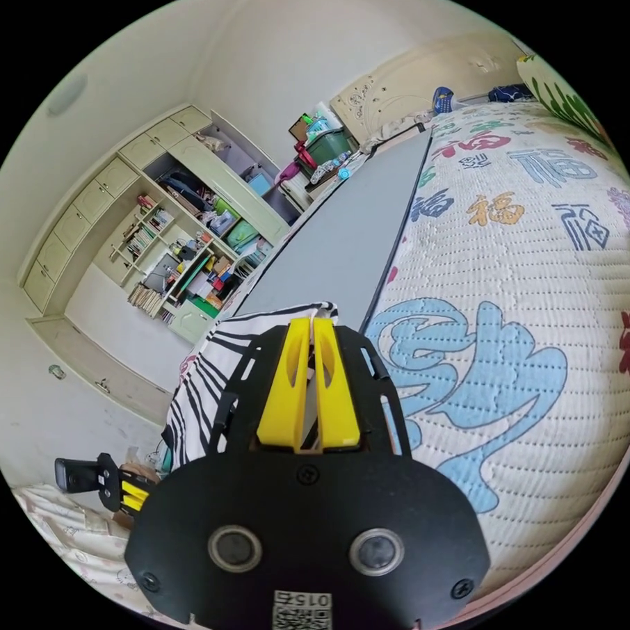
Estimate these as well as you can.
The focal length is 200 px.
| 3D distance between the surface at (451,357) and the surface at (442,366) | 0.5 in. |
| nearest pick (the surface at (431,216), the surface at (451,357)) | The surface at (451,357). |
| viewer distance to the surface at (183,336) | 109.2 in. |
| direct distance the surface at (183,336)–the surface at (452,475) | 138.1 in. |
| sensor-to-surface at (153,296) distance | 98.5 in. |
